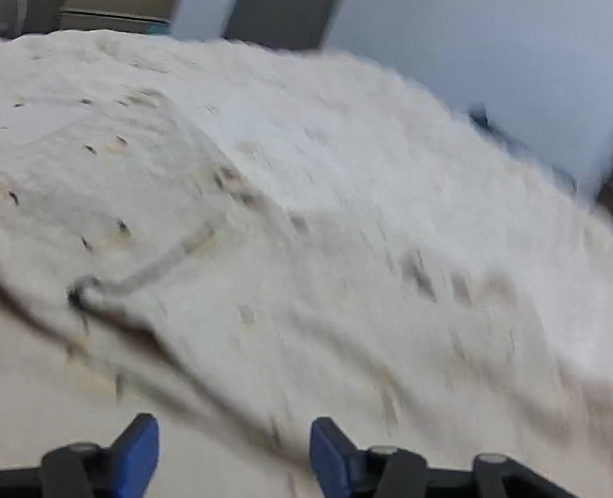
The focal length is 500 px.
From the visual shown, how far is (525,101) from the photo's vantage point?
2.176 meters

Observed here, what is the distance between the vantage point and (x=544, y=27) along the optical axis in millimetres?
2052

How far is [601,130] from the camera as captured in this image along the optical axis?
6.407 feet

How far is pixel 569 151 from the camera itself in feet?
6.781

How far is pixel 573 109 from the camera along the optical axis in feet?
6.655

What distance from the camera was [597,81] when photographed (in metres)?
1.932

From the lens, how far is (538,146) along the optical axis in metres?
2.164

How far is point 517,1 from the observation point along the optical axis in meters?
2.114
